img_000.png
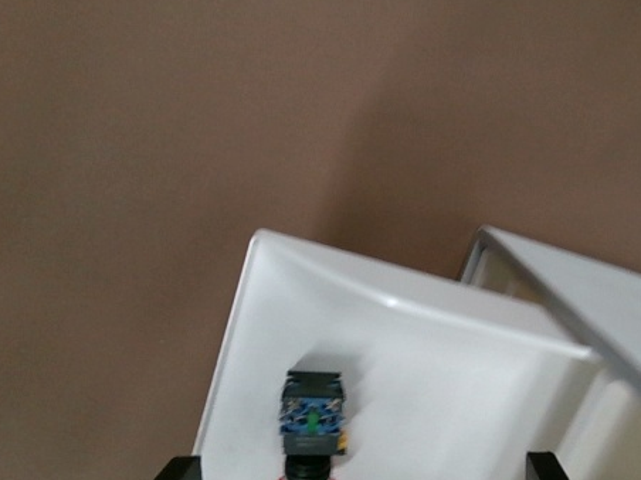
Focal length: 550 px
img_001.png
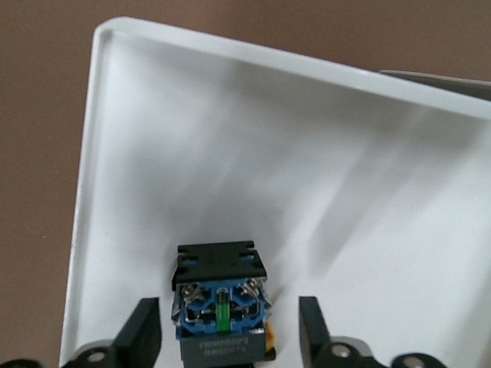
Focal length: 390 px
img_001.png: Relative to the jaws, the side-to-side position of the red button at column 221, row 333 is two millimetres left.
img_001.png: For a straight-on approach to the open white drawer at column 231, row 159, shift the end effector one millimetre right and sixty-five millimetres up.
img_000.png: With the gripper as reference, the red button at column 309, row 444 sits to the left.
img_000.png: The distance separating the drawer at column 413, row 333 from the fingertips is one hundred sixty-eight millimetres.
